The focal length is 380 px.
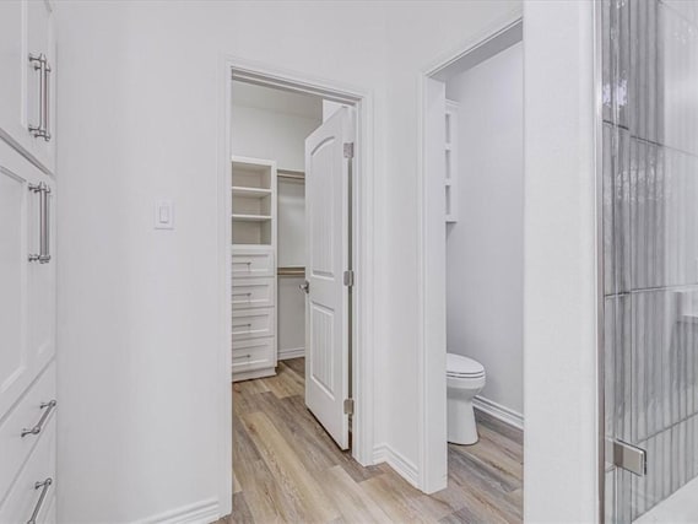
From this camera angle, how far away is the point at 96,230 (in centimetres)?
145

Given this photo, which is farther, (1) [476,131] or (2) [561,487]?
(1) [476,131]

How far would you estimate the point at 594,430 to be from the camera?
2.53 feet

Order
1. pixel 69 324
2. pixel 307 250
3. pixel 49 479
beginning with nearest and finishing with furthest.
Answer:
pixel 49 479 → pixel 69 324 → pixel 307 250

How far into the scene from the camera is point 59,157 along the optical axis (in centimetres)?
139

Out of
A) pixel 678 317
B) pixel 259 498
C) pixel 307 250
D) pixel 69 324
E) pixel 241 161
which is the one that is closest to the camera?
pixel 678 317

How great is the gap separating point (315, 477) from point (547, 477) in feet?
4.64

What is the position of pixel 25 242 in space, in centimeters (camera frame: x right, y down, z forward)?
(-80, -5, 92)

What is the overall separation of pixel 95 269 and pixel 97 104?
2.07ft

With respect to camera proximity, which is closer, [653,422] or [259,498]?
[653,422]

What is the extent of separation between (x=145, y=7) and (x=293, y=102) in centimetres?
237

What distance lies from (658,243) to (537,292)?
0.24 m

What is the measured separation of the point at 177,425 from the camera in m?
1.59

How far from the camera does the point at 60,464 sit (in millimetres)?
1378

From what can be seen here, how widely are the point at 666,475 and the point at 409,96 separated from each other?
5.85 ft

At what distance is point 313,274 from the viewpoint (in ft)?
8.77

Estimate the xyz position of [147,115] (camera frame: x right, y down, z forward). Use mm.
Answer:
(-820, -595, 1534)

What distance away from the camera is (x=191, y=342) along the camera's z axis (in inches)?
64.0

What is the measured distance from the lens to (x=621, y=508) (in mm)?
768

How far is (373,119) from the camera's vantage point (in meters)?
2.10

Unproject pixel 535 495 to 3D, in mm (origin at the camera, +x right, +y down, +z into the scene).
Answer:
(423, 529, 868)

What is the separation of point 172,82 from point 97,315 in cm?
99

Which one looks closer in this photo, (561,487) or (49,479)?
(561,487)
